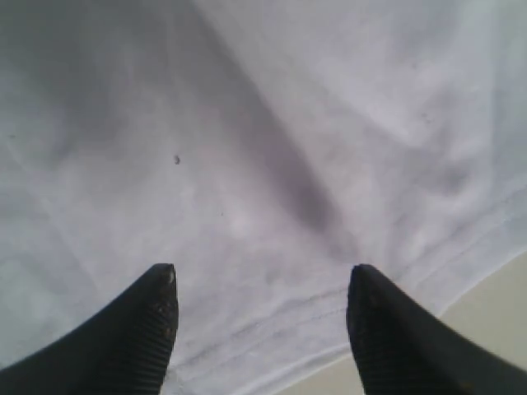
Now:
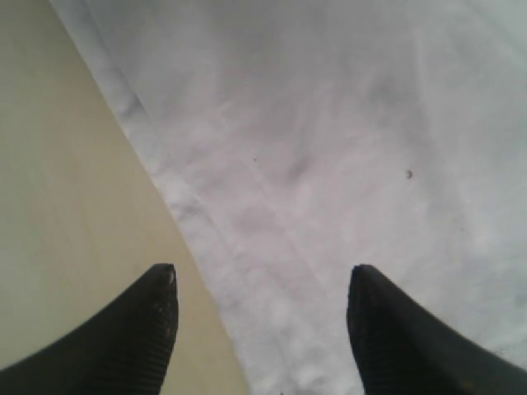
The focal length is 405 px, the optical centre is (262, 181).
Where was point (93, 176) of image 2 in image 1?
out of view
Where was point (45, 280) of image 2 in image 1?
out of view
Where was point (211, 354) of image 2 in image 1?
out of view
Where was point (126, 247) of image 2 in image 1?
out of view
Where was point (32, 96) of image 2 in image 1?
out of view
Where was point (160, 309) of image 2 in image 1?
on the gripper
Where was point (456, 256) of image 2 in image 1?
[218, 240]
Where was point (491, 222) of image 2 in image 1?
[248, 208]
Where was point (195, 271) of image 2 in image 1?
out of view
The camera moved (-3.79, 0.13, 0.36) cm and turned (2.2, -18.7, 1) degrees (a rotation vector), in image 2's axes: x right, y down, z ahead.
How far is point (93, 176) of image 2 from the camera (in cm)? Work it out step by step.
In image 1: out of view, so can't triangulate
Depth by eye ~ 19.8 cm
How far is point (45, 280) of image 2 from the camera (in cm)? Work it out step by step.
In image 1: out of view, so can't triangulate
Depth by eye ~ 20.8 cm
